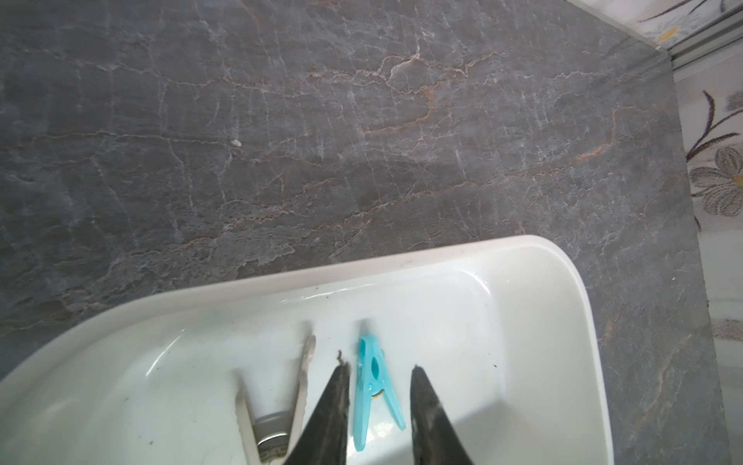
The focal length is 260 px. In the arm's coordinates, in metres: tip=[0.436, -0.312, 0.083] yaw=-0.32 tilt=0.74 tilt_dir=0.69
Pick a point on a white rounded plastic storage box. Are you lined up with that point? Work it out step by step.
White rounded plastic storage box: at (578, 290)
Going straight down, the gripper lands at: (332, 338)
Gap right in the picture ≈ 0.122 m
Gap up in the picture ≈ 0.025 m
Picture right, in the arm's axes = (cos(yaw), sin(yaw)) = (cos(-0.32), sin(-0.32)) = (0.949, -0.315)
Picture up, in the arm's axes = (-sin(yaw), cos(yaw)) = (0.315, 0.949)
Move = gap right × picture right + gap up × picture up = 0.122 × (0.949, -0.315) + 0.025 × (0.315, 0.949) = (0.124, -0.015) m
Target = tip + move = (0.436, -0.312) + (0.124, -0.015) = (0.560, -0.327) m
Length of the move = √(0.124² + (-0.015)²) = 0.125 m
Lined up (within 0.02 m)? 0.125 ≥ 0.02, so no
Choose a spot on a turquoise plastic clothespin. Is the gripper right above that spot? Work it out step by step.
Turquoise plastic clothespin: at (362, 395)
Going straight down, the gripper lands at: (332, 338)
Gap right in the picture ≈ 0.016 m
Gap up in the picture ≈ -0.028 m
Picture right, in the arm's axes = (cos(yaw), sin(yaw)) = (cos(-0.32), sin(-0.32)) = (0.949, -0.315)
Picture up, in the arm's axes = (-sin(yaw), cos(yaw)) = (0.315, 0.949)
Move = gap right × picture right + gap up × picture up = 0.016 × (0.949, -0.315) + (-0.028) × (0.315, 0.949) = (0.006, -0.032) m
Target = tip + move = (0.436, -0.312) + (0.006, -0.032) = (0.442, -0.344) m
Length of the move = √(0.006² + (-0.032)²) = 0.033 m
Lined up (within 0.02 m)? 0.033 ≥ 0.02, so no
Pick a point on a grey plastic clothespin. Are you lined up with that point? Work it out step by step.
Grey plastic clothespin: at (301, 378)
Going straight down, the gripper lands at: (332, 338)
Gap right in the picture ≈ -0.017 m
Gap up in the picture ≈ -0.017 m
Picture right, in the arm's axes = (cos(yaw), sin(yaw)) = (cos(-0.32), sin(-0.32)) = (0.949, -0.315)
Picture up, in the arm's axes = (-sin(yaw), cos(yaw)) = (0.315, 0.949)
Move = gap right × picture right + gap up × picture up = -0.017 × (0.949, -0.315) + (-0.017) × (0.315, 0.949) = (-0.021, -0.011) m
Target = tip + move = (0.436, -0.312) + (-0.021, -0.011) = (0.415, -0.323) m
Length of the move = √((-0.021)² + (-0.011)²) = 0.024 m
Lined up (within 0.02 m)? 0.024 ≥ 0.02, so no
